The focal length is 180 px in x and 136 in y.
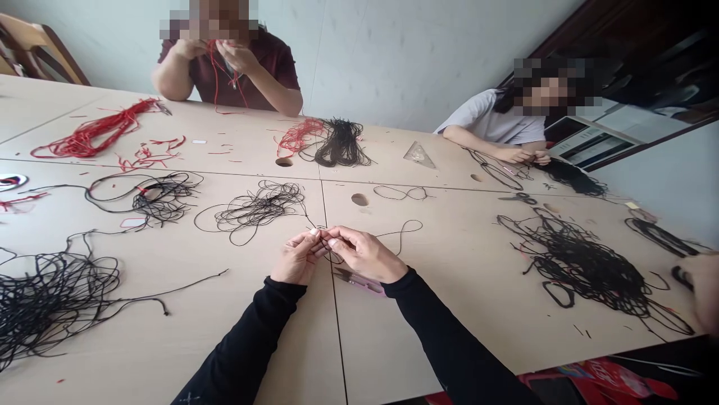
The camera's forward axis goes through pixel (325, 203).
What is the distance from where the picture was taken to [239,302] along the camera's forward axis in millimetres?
269

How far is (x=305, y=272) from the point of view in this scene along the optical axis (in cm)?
28.2

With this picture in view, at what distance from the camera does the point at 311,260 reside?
0.996 feet

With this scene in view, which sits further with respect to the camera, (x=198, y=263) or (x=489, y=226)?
(x=489, y=226)

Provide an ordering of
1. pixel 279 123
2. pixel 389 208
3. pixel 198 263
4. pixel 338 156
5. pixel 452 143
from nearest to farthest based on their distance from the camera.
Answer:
pixel 198 263 < pixel 389 208 < pixel 338 156 < pixel 279 123 < pixel 452 143

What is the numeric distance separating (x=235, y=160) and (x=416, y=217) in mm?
524

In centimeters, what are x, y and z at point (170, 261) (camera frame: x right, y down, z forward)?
(-25.3, 12.5, 28.9)

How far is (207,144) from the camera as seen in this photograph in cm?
51.7

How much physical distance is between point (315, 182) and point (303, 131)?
33.5cm

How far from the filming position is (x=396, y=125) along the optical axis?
189.6 cm

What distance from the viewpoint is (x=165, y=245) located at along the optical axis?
30.5cm

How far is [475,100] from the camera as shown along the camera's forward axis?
821 millimetres

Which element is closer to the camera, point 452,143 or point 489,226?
point 489,226

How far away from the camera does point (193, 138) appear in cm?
51.8

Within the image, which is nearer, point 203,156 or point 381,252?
point 381,252

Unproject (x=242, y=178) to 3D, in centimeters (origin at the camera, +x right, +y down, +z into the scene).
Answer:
(-20.9, -8.1, 44.3)

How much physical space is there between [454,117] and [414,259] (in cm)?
101.3

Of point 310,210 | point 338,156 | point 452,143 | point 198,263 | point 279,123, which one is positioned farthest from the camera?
point 452,143

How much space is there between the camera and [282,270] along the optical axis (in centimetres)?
25.4

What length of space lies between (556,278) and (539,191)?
499mm

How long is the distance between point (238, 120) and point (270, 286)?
2.314 feet

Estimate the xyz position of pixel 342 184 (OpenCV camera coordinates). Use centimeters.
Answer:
(4.5, -7.0, 49.4)

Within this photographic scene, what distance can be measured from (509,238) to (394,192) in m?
0.337
